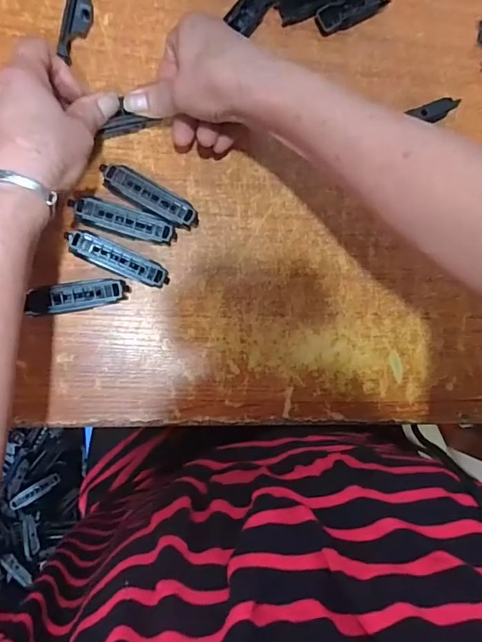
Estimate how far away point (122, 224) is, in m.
0.365
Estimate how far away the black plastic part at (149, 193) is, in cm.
37.9
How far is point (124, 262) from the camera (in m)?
0.364
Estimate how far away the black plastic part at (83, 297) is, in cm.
37.0
